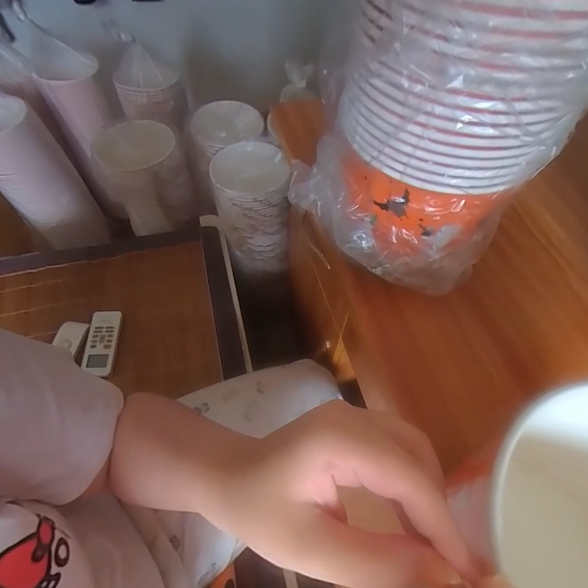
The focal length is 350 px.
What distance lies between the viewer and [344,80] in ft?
0.868

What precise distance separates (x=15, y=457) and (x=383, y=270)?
324 mm

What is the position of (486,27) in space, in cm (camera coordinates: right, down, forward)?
(9.3, -12.9, 17.1)

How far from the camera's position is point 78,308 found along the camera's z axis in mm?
725

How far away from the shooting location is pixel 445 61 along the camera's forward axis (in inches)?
7.45

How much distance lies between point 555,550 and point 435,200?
26.2cm

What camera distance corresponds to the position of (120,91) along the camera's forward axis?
0.923 meters

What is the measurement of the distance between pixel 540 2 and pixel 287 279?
2.768 ft

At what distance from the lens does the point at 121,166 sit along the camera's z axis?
28.45 inches

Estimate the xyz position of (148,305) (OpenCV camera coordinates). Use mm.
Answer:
(-309, 25, 745)

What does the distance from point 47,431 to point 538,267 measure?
48.4cm

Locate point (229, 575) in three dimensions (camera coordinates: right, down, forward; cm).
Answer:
(-9.2, 39.7, 49.7)

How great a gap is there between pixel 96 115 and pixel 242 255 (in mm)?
610

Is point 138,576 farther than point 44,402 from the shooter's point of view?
Yes

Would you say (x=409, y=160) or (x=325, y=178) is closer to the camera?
(x=409, y=160)

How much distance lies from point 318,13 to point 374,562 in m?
0.754

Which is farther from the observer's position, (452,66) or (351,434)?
(452,66)

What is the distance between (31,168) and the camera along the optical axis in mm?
837

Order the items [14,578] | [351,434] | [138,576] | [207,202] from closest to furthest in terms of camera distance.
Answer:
[351,434], [14,578], [138,576], [207,202]

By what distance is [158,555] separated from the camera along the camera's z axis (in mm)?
388

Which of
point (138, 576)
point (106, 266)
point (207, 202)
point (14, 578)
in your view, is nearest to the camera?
point (14, 578)

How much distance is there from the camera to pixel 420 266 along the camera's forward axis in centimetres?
33.1

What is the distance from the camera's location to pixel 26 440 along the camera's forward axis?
244mm
